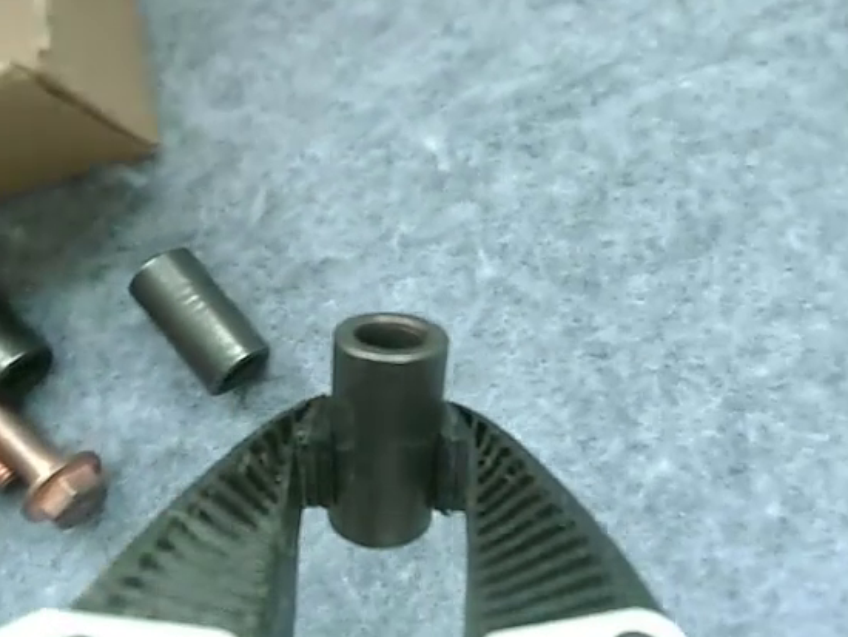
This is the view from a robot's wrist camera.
### I'm curious how wide the black sleeve is. Use centimetres.
1.7cm.

### Tell me how long the black sleeve is, end to end. Use centimetres.
3.9cm.

### From the camera, how far is the black sleeve? Use centimetres.
10.3cm.

